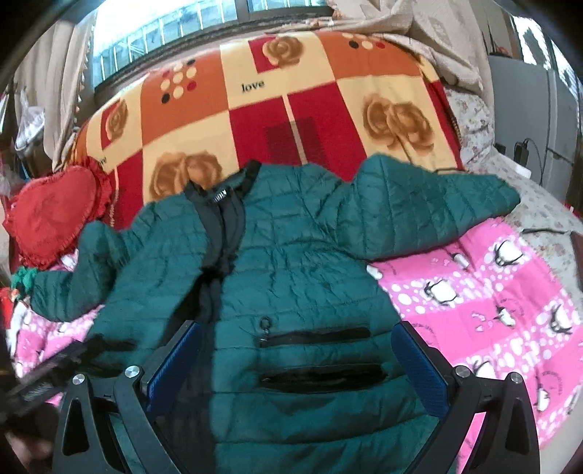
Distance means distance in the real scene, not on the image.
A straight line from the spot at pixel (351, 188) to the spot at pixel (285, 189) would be 12cm long.
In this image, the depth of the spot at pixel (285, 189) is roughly 40cm.
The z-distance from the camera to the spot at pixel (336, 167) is 45cm.
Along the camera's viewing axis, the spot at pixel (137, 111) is 42cm out.
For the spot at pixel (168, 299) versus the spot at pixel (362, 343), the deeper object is the spot at pixel (168, 299).
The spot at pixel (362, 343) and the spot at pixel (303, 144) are 41cm apart.
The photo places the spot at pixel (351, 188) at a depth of 35cm.
